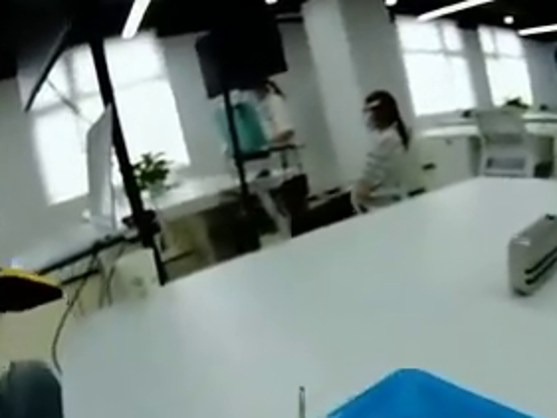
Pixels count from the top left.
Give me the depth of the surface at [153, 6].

4.026 m

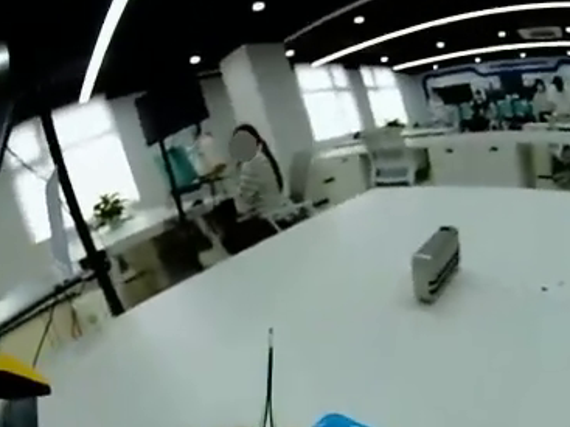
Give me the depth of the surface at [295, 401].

0.280 m

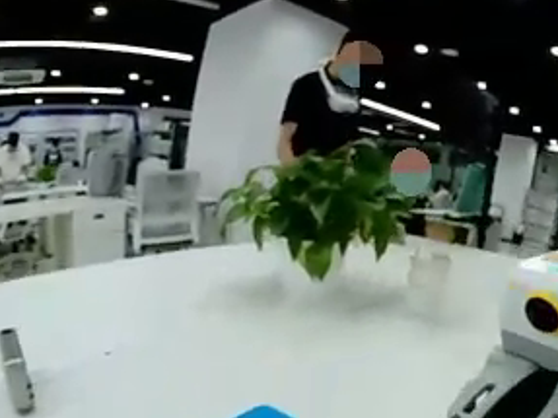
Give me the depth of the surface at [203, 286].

0.914 m

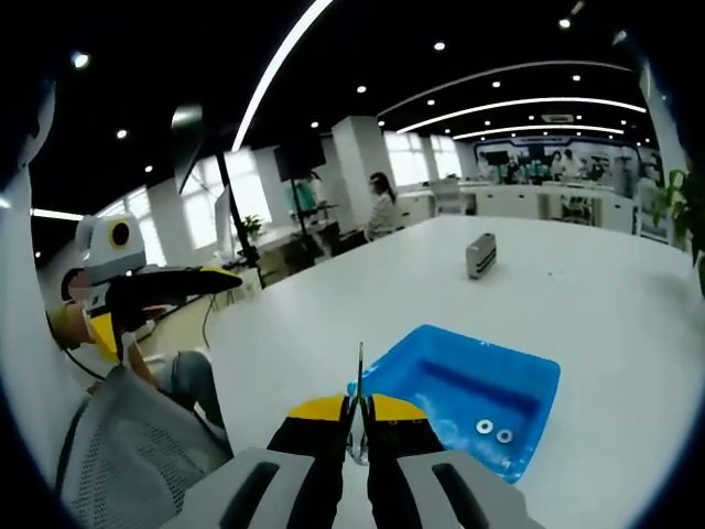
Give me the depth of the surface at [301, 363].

0.326 m

